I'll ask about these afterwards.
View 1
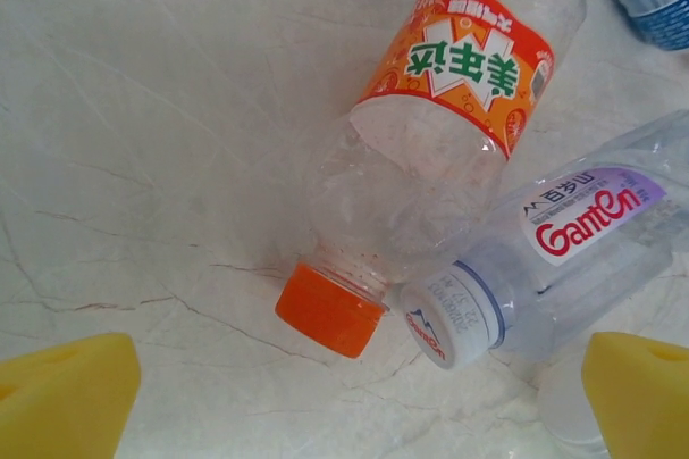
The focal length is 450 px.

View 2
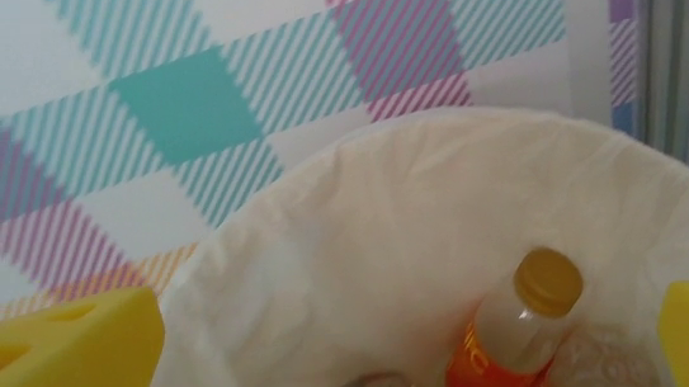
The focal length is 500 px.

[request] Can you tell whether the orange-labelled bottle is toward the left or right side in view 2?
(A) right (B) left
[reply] A
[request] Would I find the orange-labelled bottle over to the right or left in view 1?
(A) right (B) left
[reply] A
